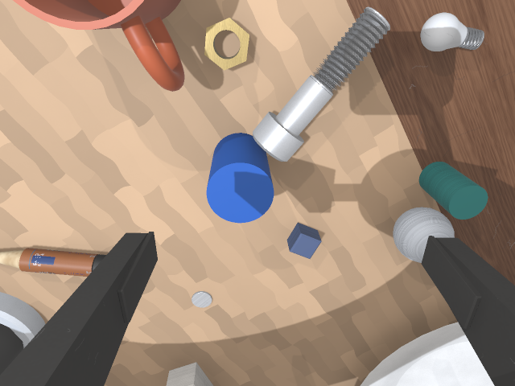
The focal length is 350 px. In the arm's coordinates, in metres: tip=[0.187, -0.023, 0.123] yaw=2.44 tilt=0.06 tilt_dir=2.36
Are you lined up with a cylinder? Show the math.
Cylinder: at (240, 179)
Where the gripper would land: (265, 139)
Gap right in the picture ≈ -0.016 m
Gap up in the picture ≈ -0.015 m
Picture right, in the arm's axes = (cos(yaw), sin(yaw)) = (cos(2.44), sin(2.44)) = (-0.764, 0.645)
Picture up, in the arm's axes = (-sin(yaw), cos(yaw)) = (-0.645, -0.764)
Move = gap right * picture right + gap up * picture up = -0.016 * (-0.764, 0.645) + (-0.015) * (-0.645, -0.764) = (0.022, 0.001) m
Target = tip + move = (0.187, -0.023) + (0.022, 0.001) = (0.209, -0.022) m
Distance to move = sqrt(0.022^2 + 0.001^2) = 0.022 m
Lined up (within 0.02 m)? 0.022 >= 0.02, so no
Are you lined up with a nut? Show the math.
Nut: at (211, 44)
Where the gripper would land: (265, 139)
Gap right in the picture ≈ -0.032 m
Gap up in the picture ≈ 0.054 m
Picture right, in the arm's axes = (cos(yaw), sin(yaw)) = (cos(2.44), sin(2.44)) = (-0.764, 0.645)
Picture up, in the arm's axes = (-sin(yaw), cos(yaw)) = (-0.645, -0.764)
Move = gap right * picture right + gap up * picture up = -0.032 * (-0.764, 0.645) + 0.054 * (-0.645, -0.764) = (-0.010, -0.062) m
Target = tip + move = (0.187, -0.023) + (-0.010, -0.062) = (0.177, -0.085) m
Distance to move = sqrt((-0.010)^2 + (-0.062)^2) = 0.063 m
Lined up (within 0.02 m)? 0.063 >= 0.02, so no
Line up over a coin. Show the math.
Coin: at (201, 299)
Where the gripper would land: (265, 139)
Gap right in the picture ≈ -0.052 m
Gap up in the picture ≈ -0.157 m
Picture right, in the arm's axes = (cos(yaw), sin(yaw)) = (cos(2.44), sin(2.44)) = (-0.764, 0.645)
Picture up, in the arm's axes = (-sin(yaw), cos(yaw)) = (-0.645, -0.764)
Move = gap right * picture right + gap up * picture up = -0.052 * (-0.764, 0.645) + (-0.157) * (-0.645, -0.764) = (0.141, 0.086) m
Target = tip + move = (0.187, -0.023) + (0.141, 0.086) = (0.328, 0.063) m
Distance to move = sqrt(0.141^2 + 0.086^2) = 0.165 m
Lined up to begin with (within 0.02 m)? 0.165 >= 0.02, so no
